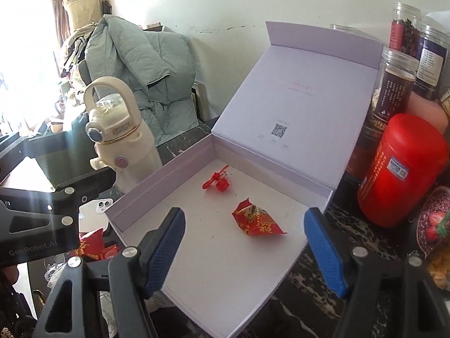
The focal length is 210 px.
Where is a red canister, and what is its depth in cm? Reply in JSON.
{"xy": [411, 155], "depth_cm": 18.3}
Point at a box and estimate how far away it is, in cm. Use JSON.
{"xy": [286, 134], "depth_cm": 30.4}
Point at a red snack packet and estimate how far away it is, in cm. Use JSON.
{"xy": [254, 220], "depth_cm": 25.9}
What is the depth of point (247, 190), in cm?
33.1
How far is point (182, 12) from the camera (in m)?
0.781
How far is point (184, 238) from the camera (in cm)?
26.7
